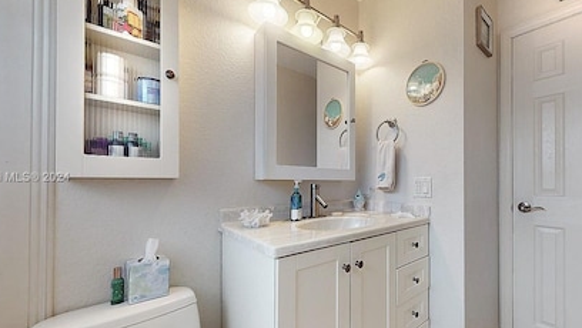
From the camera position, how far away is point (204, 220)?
1.29 metres

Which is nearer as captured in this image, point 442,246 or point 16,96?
point 16,96

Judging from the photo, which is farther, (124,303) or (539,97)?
(539,97)

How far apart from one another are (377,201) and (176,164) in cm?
114

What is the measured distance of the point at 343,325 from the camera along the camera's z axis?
38.8 inches

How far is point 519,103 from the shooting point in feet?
4.80

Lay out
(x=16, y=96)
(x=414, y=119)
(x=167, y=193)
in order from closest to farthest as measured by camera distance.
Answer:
(x=16, y=96), (x=167, y=193), (x=414, y=119)

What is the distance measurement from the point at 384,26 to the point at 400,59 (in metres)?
0.29

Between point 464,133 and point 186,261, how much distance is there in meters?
1.42

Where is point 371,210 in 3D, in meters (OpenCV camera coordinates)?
(0.56, 0.31, 1.72)

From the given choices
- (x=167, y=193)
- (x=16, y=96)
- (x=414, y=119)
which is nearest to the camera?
(x=16, y=96)

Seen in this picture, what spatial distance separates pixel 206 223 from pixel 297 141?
61 cm

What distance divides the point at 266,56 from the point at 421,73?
85 centimetres

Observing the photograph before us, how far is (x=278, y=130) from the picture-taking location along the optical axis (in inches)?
57.9

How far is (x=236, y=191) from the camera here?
1387mm

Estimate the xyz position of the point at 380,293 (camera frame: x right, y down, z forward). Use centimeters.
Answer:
(41, 56, 111)

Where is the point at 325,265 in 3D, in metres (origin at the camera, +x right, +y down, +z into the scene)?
(0.15, 0.37, 0.96)

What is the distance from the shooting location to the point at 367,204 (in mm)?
1758

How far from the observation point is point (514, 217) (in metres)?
1.46

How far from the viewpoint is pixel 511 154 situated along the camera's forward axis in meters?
1.48

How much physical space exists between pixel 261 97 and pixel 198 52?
31cm

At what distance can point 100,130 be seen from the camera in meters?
1.12

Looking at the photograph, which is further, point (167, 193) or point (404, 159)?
point (404, 159)
